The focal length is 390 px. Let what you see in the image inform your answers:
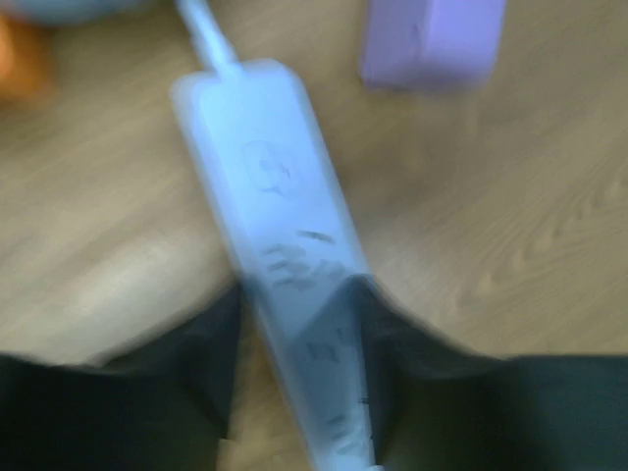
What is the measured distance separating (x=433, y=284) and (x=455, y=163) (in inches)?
2.35

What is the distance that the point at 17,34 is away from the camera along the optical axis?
14.2 centimetres

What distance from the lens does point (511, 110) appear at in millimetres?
189

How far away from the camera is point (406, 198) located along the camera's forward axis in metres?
0.18

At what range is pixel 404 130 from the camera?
0.18 meters

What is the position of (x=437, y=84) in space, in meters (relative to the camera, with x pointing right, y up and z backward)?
(0.046, 0.059, -0.145)

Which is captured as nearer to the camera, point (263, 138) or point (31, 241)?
point (263, 138)

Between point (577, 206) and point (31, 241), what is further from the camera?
point (577, 206)

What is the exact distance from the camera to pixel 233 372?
10.4 centimetres

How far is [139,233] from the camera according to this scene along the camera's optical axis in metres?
0.16

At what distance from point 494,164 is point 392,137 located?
5.4 cm

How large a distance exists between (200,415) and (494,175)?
172 millimetres

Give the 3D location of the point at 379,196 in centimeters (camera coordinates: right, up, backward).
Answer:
(2.9, 2.1, -18.0)

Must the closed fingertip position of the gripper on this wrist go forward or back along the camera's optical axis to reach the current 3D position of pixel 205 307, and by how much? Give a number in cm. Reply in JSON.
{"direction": "back", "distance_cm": 4.1}

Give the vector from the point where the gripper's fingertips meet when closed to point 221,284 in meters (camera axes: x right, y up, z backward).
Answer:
(-0.037, -0.003, -0.021)

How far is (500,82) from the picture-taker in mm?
188

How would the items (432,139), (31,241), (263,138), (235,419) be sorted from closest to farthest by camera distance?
(235,419)
(263,138)
(31,241)
(432,139)

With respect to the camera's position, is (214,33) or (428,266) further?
(428,266)

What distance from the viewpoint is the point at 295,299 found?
138 mm

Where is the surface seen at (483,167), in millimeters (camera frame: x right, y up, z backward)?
(82, 36, -188)

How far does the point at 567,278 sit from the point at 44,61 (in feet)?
0.86

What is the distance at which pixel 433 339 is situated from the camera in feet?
0.28

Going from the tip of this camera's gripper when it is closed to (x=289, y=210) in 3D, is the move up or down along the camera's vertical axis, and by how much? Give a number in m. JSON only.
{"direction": "up", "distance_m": 0.027}

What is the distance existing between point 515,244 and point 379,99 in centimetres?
9.9

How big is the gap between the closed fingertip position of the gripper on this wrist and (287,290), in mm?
13

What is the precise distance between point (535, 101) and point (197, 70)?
0.537ft

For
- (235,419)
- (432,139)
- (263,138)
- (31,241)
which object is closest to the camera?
(235,419)
